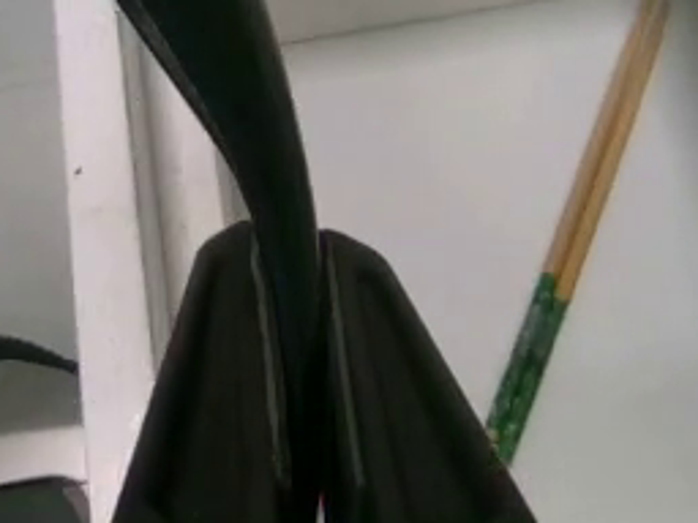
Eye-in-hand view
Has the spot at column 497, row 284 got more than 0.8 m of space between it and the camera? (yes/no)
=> no
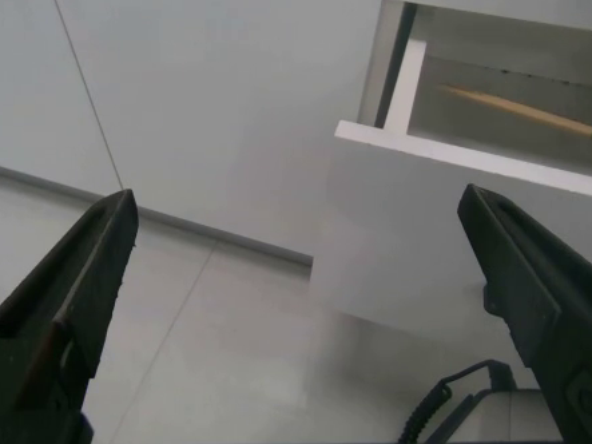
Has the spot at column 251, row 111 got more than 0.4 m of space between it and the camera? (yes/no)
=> yes
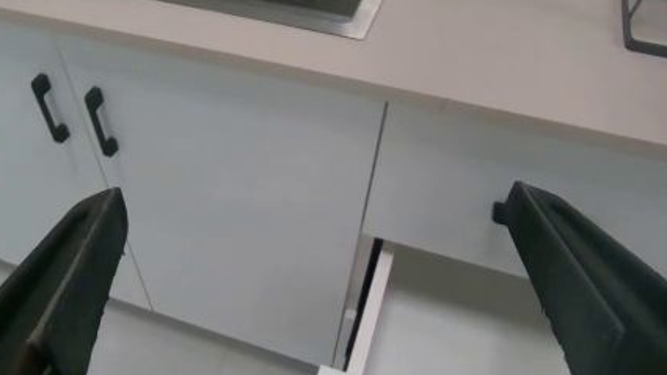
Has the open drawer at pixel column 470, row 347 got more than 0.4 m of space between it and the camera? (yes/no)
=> yes
